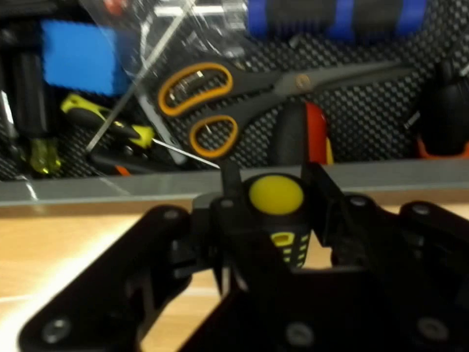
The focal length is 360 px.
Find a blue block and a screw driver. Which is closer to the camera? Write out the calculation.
Blue block: pixel (78, 57), depth ~ 30.0 cm
Screw driver: pixel (277, 208), depth ~ 14.1 cm
Comparison: 14.1 < 30.0
Closer: screw driver
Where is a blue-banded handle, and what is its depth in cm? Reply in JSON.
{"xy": [338, 19], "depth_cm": 26.9}
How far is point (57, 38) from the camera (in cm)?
29.6
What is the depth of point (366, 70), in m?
0.304
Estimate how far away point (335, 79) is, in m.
0.309
